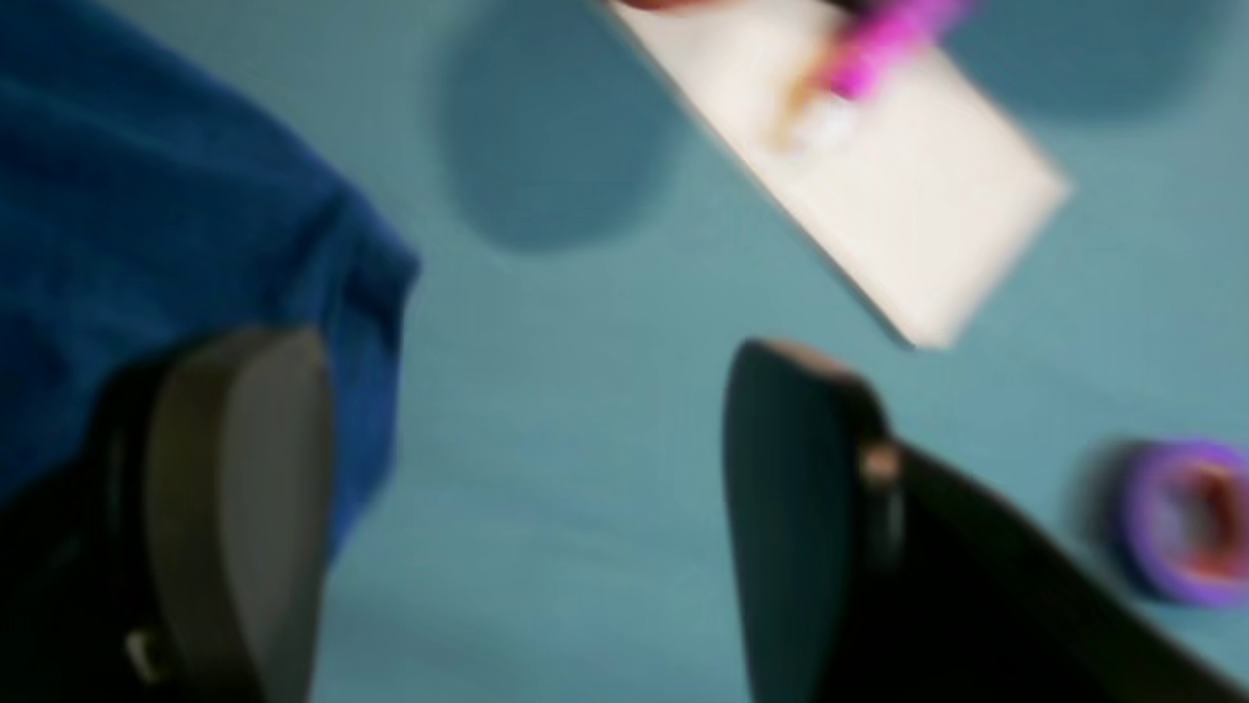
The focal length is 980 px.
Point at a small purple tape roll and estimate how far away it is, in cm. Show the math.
Location: (1201, 536)
Opposite edges: (1198, 440), (1198, 606)
Apparent size = 606 - 440 = 166 px
Real size ≈ 5.0 cm
Depth = focal length * real size / apparent size = 980 * 5.0 / 166 = 29.5 cm
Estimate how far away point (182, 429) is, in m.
0.08
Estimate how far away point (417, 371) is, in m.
0.25
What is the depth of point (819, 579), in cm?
8.6
